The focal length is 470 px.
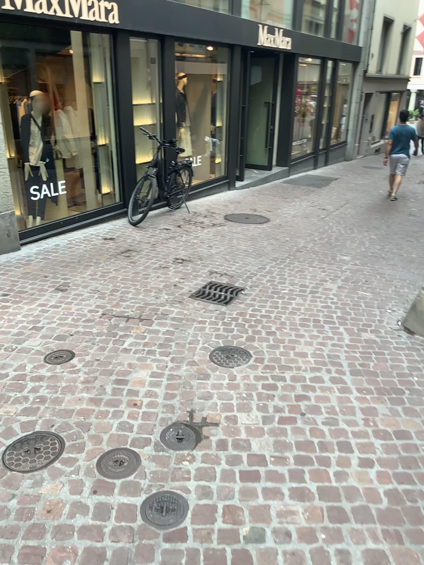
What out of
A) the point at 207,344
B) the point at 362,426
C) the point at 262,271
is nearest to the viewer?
the point at 362,426

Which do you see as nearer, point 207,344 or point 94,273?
point 207,344

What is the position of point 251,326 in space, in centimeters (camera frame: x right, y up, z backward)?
(32, -39, -368)

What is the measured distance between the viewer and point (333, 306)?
159 inches

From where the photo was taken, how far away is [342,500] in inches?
79.8

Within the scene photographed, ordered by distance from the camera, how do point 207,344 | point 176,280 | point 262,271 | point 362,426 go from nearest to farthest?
point 362,426 < point 207,344 < point 176,280 < point 262,271

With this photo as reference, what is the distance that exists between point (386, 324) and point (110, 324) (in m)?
2.17

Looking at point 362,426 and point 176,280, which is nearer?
point 362,426

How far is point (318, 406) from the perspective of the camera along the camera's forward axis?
267 centimetres

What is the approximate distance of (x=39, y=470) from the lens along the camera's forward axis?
2.19 metres

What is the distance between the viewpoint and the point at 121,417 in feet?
8.43

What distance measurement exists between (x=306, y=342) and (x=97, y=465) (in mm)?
1779

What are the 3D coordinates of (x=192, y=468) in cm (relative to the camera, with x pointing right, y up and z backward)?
(-9, -91, -222)

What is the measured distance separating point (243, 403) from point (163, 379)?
54cm

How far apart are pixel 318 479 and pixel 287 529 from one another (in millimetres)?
333

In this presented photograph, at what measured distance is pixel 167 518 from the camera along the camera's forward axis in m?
1.94

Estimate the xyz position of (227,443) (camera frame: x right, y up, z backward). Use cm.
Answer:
(8, -85, -238)

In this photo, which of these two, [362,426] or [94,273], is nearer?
[362,426]

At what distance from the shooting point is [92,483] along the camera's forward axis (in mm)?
2115

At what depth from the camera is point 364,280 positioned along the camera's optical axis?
465 centimetres

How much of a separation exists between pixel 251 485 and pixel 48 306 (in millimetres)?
2490

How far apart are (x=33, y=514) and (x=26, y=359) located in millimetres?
1342

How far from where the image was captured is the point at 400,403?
269 centimetres
